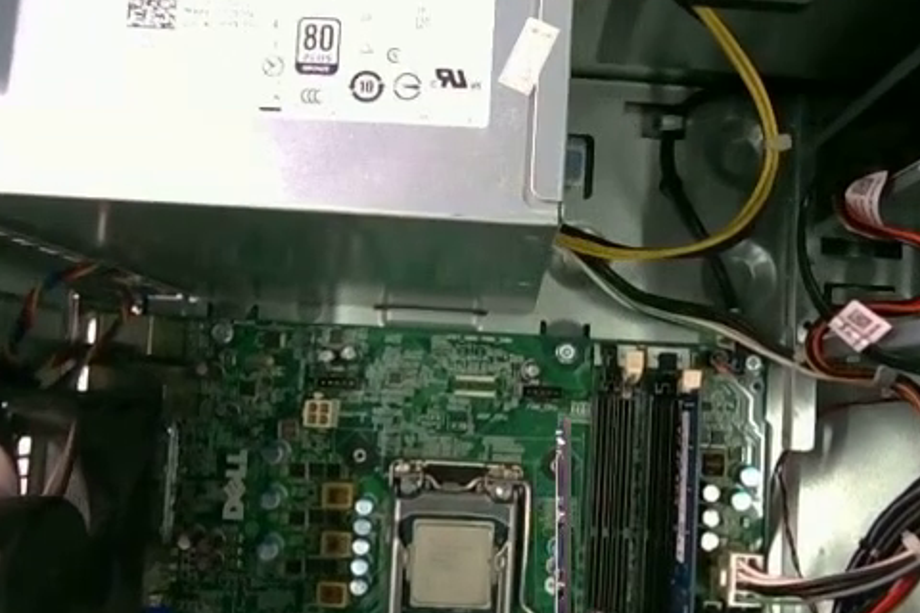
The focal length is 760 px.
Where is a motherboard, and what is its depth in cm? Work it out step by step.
Location: (403, 499)
Opposite edges: (159, 544), (714, 570)
Size in the image = √((714 − 159)² + (570 − 544)²) = 556 px
Real size ≈ 20.9 cm
Depth = focal length × real size ÷ size in the image = 760 × 20.9 ÷ 556 = 28.6 cm
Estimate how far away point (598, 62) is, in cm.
29.8
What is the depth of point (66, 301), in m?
0.234
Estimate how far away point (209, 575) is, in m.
0.286
